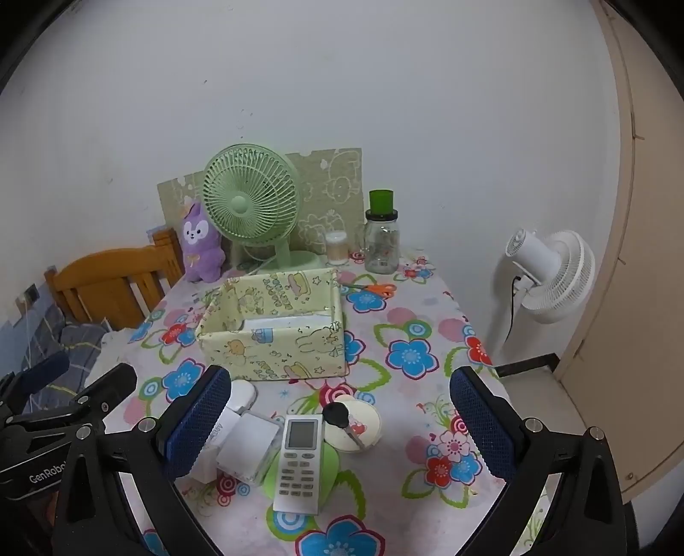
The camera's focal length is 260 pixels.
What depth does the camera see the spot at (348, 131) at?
562 mm.
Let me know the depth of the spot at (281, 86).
488 mm.
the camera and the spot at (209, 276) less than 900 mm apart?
Yes.
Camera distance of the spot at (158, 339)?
453 mm.
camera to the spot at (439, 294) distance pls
517 mm.
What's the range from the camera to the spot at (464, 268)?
767 mm.
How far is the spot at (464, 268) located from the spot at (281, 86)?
744 mm.
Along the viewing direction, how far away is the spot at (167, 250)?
661 mm.
